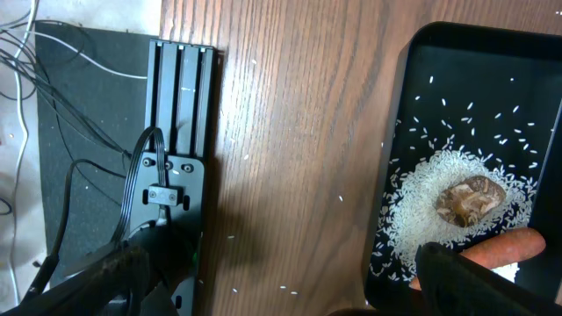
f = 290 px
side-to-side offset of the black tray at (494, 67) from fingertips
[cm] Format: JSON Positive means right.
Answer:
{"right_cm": 20.2}
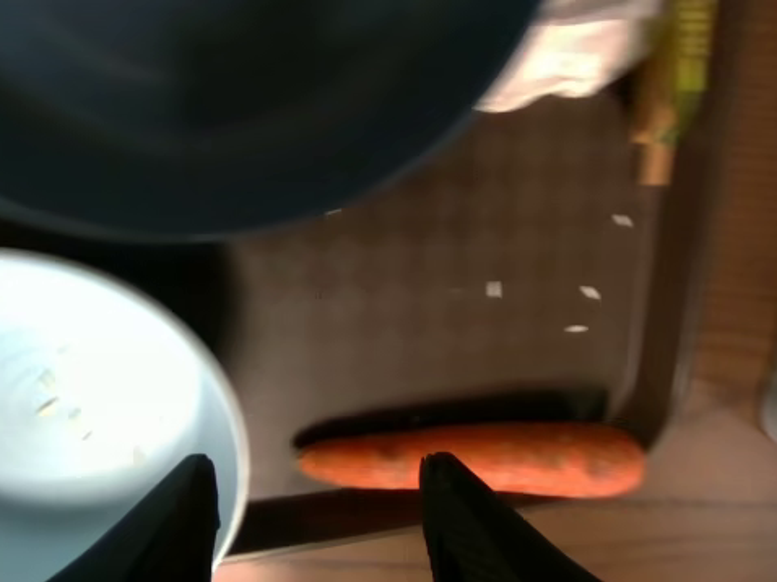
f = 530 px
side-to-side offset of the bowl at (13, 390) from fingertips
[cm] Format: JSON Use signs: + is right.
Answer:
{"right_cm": -9.8}
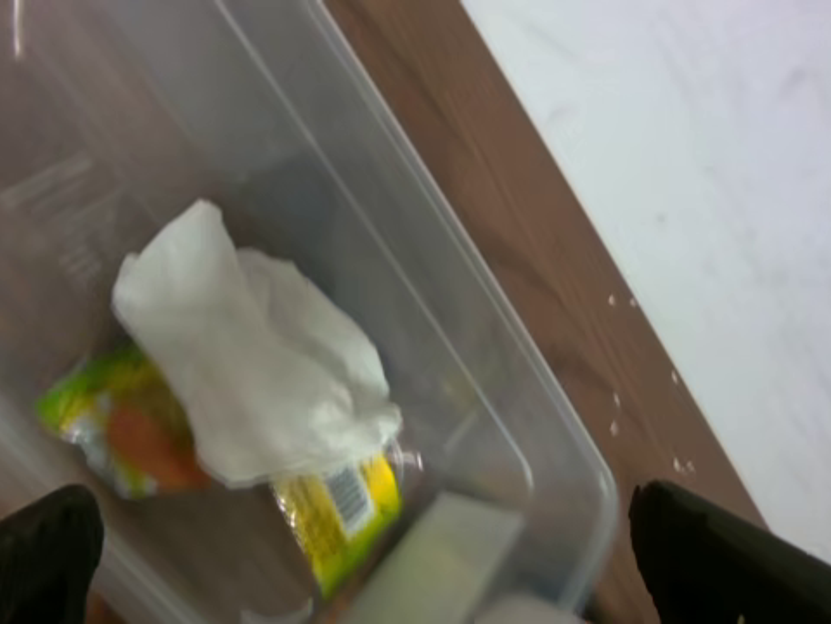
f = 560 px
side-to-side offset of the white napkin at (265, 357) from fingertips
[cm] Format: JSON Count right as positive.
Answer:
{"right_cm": -3.6}
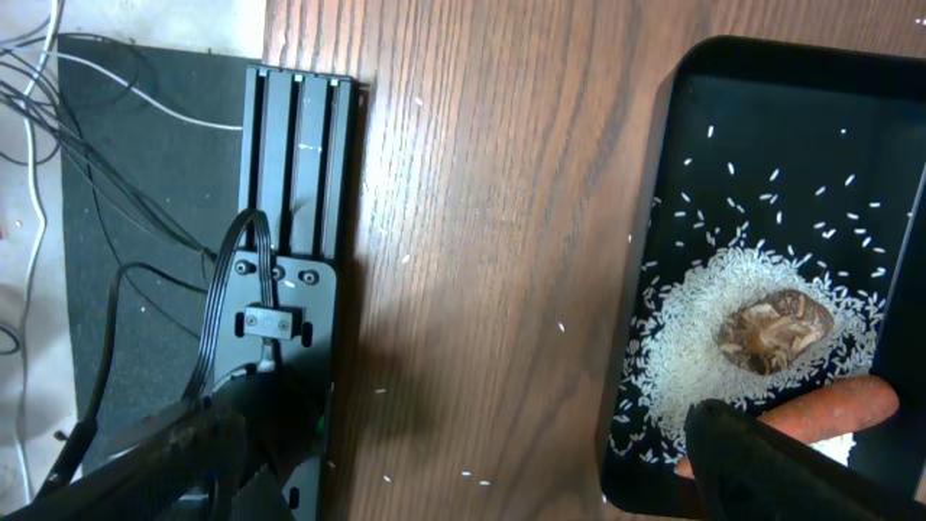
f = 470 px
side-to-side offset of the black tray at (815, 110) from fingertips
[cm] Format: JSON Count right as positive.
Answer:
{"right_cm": 20.4}
